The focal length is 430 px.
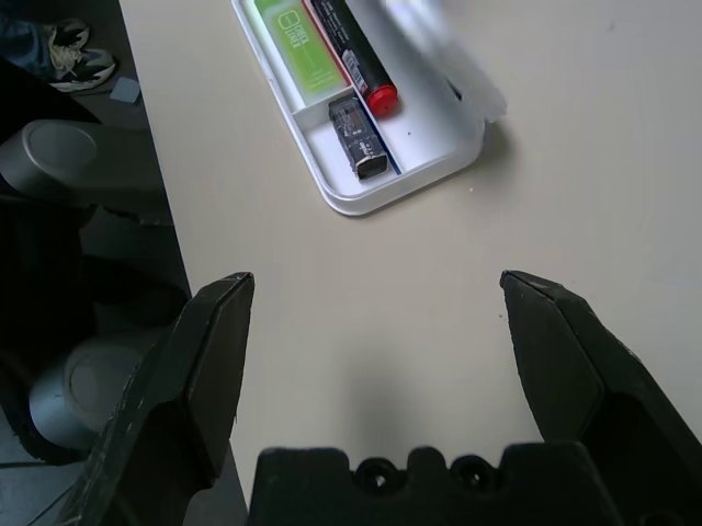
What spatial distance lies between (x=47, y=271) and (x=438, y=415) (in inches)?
12.97

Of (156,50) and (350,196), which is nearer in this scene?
(350,196)

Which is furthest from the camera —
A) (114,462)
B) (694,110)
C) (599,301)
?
(694,110)

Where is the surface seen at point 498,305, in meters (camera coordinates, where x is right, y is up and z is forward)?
(0.068, -0.018, 0.189)

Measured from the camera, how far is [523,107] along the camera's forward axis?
219 millimetres

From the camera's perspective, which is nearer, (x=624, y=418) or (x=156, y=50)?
(x=624, y=418)

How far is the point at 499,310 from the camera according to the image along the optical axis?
0.188 m

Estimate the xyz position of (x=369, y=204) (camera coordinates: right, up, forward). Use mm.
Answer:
(12, 29, 209)

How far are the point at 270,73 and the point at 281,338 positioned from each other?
146 millimetres

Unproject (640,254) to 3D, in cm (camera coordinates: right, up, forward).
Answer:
(12.8, 0.4, 18.5)

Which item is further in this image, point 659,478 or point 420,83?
point 420,83

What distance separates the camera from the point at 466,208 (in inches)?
8.16

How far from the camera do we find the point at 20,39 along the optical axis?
1217 mm

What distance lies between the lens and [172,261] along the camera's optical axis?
41.10 inches

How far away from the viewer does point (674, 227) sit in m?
0.187

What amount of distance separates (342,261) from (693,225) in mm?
155

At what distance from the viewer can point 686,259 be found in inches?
7.14

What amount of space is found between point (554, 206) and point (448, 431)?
0.113m

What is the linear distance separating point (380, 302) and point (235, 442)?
0.288 ft

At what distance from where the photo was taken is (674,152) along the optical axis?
0.650 feet

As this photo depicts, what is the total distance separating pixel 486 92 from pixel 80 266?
0.364 meters

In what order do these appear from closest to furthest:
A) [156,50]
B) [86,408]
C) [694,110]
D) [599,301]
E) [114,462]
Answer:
[114,462] → [599,301] → [694,110] → [156,50] → [86,408]

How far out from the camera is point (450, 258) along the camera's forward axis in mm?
200
